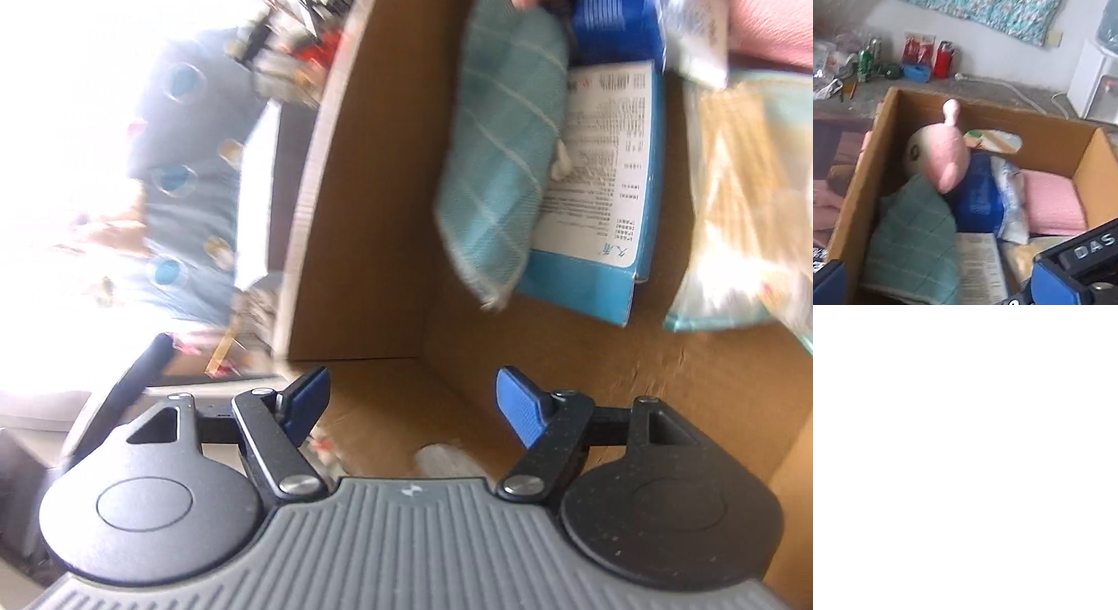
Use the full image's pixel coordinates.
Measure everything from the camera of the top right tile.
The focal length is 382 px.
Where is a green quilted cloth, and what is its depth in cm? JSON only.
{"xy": [916, 253], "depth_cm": 37.5}
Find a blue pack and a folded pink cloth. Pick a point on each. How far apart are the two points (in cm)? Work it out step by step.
Blue pack: pixel (979, 197), depth ≈ 44.7 cm
Folded pink cloth: pixel (1053, 205), depth ≈ 48.0 cm
Gap in the image plane ≈ 10.1 cm
Depth gap = 48.0 - 44.7 = 3.3 cm
Distance = √(gap in the image plane² + depth gap²) = √(10.1² + 3.3²) = 10.6 cm
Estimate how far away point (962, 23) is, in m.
1.810
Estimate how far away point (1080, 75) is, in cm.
186.4
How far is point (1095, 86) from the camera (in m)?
1.728
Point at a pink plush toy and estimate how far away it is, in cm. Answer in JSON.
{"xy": [944, 156], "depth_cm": 44.0}
